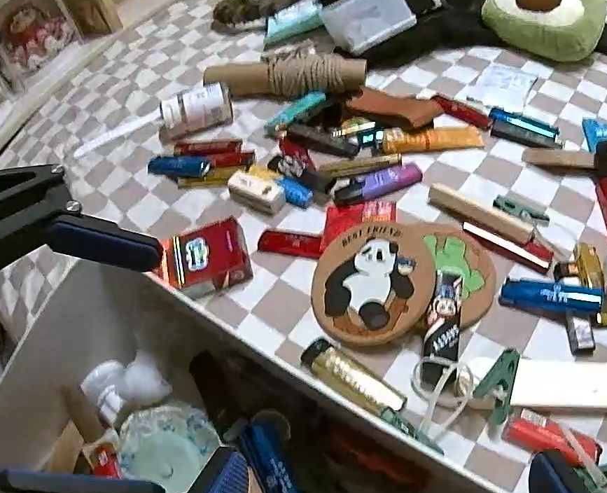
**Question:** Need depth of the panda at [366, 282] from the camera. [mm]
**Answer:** 314

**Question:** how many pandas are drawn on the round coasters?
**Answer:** there's just one panda.

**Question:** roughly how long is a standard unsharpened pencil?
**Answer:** it's about 19 centimeters, or seven and a half inches, long.

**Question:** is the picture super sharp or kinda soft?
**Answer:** it's kinda soft and grainy, though you can still make out most of the objects.

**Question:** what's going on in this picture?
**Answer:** a bunch of lighters and other small odds and ends are scattered over a checkered surface, with an open white bin in front and dark gripper parts at the edges.

